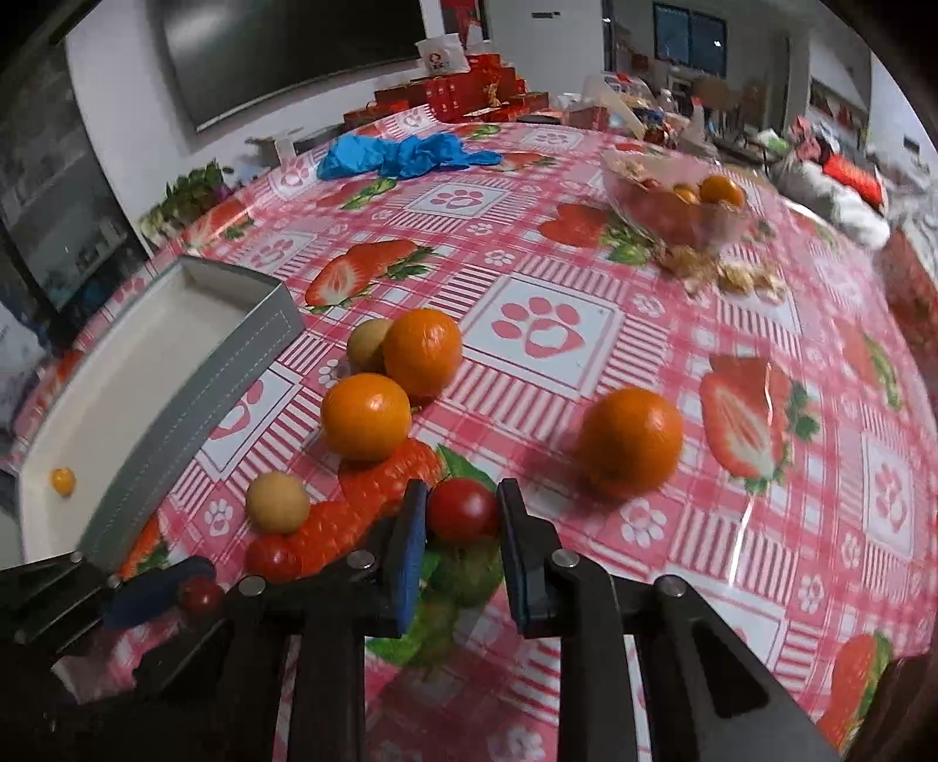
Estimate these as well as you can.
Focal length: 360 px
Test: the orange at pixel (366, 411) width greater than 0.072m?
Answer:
No.
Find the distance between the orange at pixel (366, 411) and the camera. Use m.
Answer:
0.125m.
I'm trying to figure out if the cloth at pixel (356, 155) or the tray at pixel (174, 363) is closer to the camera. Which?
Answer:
The tray.
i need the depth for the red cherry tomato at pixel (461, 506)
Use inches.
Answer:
4.3in.
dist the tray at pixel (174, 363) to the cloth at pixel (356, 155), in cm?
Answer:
34.0cm.
